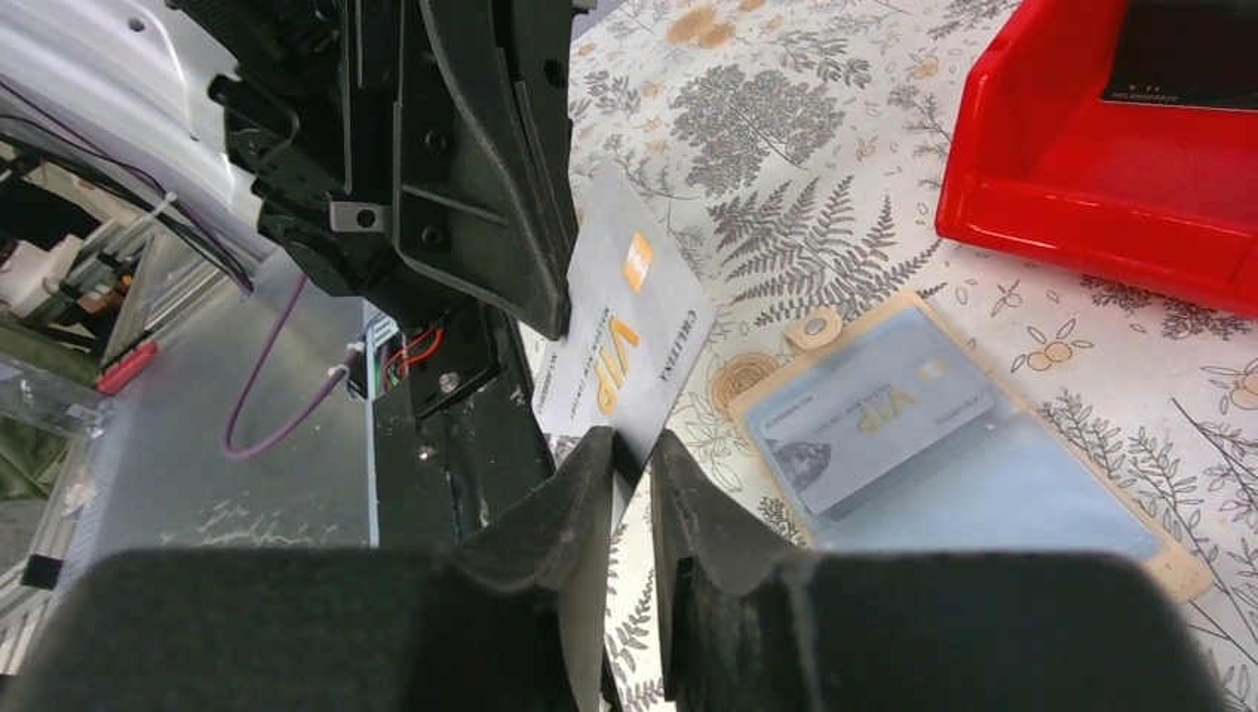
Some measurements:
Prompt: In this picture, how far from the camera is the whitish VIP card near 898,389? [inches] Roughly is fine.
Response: 11

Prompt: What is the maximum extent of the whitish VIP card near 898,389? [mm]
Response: 94

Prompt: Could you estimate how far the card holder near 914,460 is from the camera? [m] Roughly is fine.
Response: 0.26

